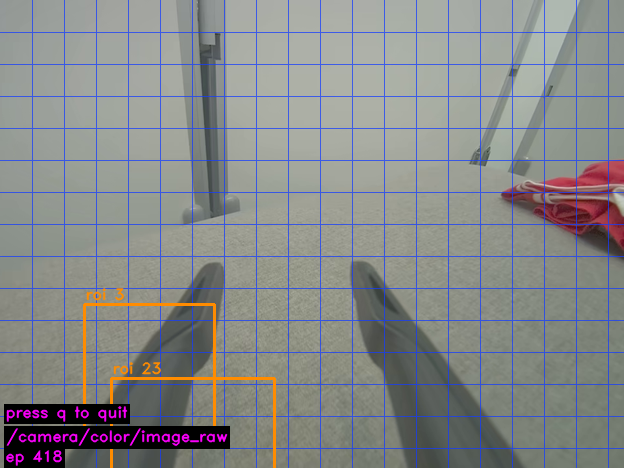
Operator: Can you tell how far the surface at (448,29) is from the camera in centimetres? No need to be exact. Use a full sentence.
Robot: The distance between the camera and the surface at (448,29) comes out to 77 cm.
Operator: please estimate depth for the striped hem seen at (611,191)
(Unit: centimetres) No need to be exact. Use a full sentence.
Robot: Judging by eye, the striped hem seen at (611,191) is 28 cm from the camera.
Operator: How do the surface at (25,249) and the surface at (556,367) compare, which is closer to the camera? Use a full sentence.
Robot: Comparing how far the surface at (25,249) and the surface at (556,367) are from the camera, the nearer is the surface at (556,367).
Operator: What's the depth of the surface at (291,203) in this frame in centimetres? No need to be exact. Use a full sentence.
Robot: The surface at (291,203) appears at a camera distance of 33 cm.
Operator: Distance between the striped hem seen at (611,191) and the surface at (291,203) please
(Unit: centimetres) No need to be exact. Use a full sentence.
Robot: Measured point to point, the striped hem seen at (611,191) and the surface at (291,203) are 29 cm apart.
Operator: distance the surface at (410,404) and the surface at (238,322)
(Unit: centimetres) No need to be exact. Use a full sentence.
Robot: The distance from the surface at (410,404) to the surface at (238,322) is 12 cm.
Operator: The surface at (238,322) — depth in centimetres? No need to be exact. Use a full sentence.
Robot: The surface at (238,322) has a depth from the camera of 17 cm.
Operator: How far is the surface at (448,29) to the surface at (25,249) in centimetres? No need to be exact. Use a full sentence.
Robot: The estimated distance from the surface at (25,249) to the surface at (448,29) is 95 cm.
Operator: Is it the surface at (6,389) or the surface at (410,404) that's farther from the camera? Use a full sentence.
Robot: For the surface at (6,389) versus the surface at (410,404), the deeper object is the surface at (6,389).
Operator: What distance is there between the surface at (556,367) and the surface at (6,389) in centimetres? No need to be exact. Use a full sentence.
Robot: The surface at (556,367) and the surface at (6,389) are 26 cm apart.
